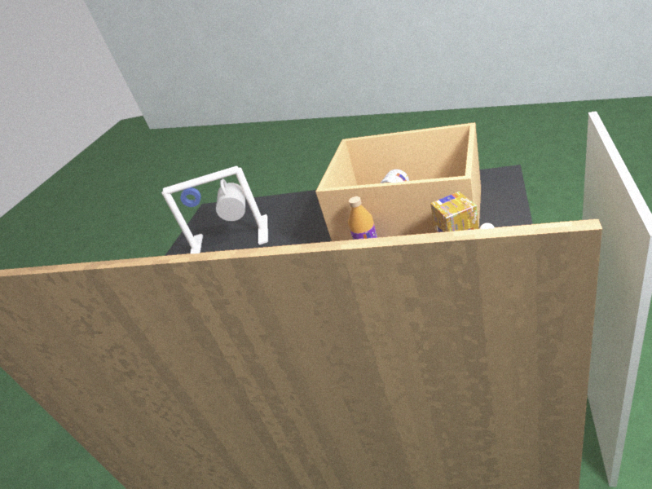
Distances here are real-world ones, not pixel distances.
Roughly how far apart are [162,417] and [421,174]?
0.995 metres

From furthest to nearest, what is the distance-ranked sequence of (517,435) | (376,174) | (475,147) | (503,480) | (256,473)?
(376,174)
(475,147)
(256,473)
(503,480)
(517,435)

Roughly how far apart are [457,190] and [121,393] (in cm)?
90.7

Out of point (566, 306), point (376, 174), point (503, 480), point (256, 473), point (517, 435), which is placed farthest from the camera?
point (376, 174)

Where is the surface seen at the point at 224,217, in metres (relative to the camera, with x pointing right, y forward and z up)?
(-0.324, 1.529, 0.087)

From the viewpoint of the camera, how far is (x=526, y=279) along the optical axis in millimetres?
630

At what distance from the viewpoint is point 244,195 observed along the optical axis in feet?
5.095

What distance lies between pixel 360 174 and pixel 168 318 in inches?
34.79

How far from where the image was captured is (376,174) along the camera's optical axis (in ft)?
5.049

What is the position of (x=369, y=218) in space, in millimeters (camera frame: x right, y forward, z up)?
(113, 1242, 67)

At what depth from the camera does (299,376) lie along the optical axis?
877 millimetres

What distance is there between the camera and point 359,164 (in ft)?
5.023

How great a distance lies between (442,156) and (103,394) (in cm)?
110.3

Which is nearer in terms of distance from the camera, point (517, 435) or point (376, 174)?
point (517, 435)

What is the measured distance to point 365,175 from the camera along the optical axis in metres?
1.552

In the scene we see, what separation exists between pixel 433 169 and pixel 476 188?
0.672ft

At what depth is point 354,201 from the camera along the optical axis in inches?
47.98

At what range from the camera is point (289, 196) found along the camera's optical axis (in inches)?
69.43

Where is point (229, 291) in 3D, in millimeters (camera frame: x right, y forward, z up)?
(-155, 768, -75)

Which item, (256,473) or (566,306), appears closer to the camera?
(566,306)

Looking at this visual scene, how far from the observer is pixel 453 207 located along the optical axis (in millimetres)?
1097

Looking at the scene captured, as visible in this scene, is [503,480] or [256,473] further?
[256,473]

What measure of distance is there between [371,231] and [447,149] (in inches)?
15.04
